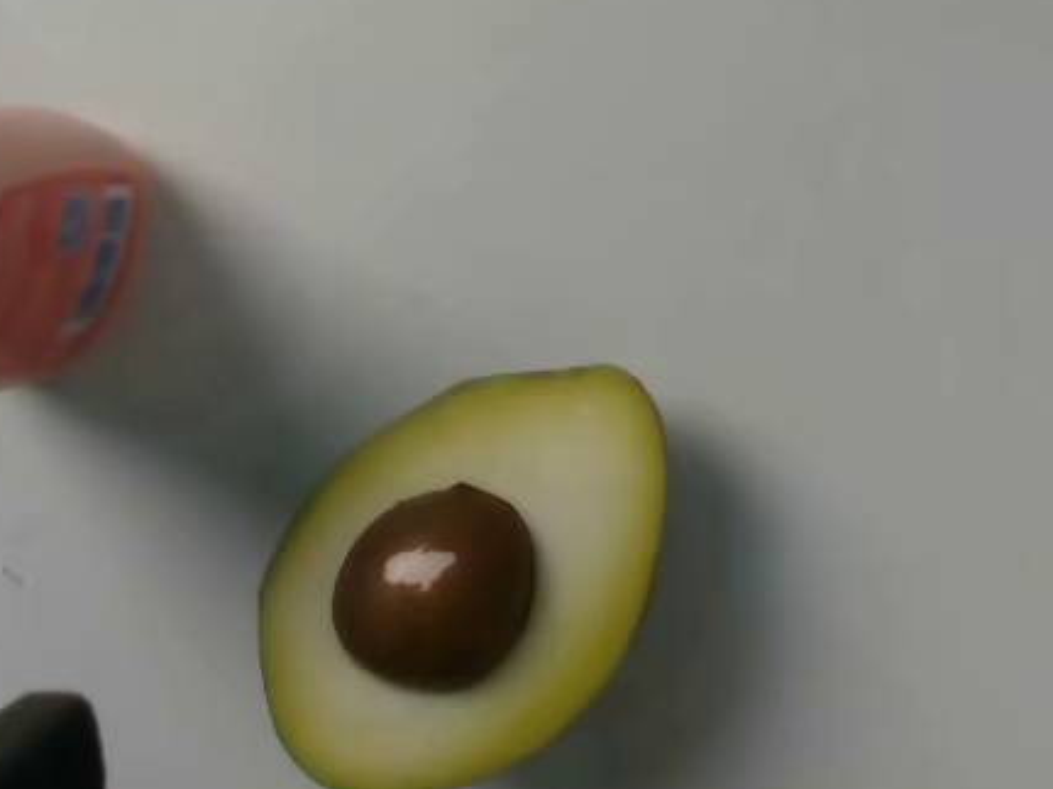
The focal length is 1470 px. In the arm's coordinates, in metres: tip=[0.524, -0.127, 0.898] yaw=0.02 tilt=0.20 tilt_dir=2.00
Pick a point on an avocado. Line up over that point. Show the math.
Avocado: at (458, 589)
Where the gripper would land: (717, 336)
Gap right in the image ≈ -0.044 m
Gap up in the image ≈ -0.036 m
Image right, in the arm's axes = (cos(yaw), sin(yaw)) = (cos(0.02), sin(0.02)) = (1.000, 0.020)
Image up, in the arm's axes = (-sin(yaw), cos(yaw)) = (-0.020, 1.000)
Move = gap right * image right + gap up * image up = -0.044 * (1.000, 0.020) + (-0.036) * (-0.020, 1.000) = (-0.043, -0.037) m
New position = tip + move = (0.524, -0.127) + (-0.043, -0.037) = (0.481, -0.164) m
Distance to move = sqrt((-0.043)^2 + (-0.037)^2) = 0.057 m
Lined up before the move (within 0.02 m)? 0.057 >= 0.02, so no
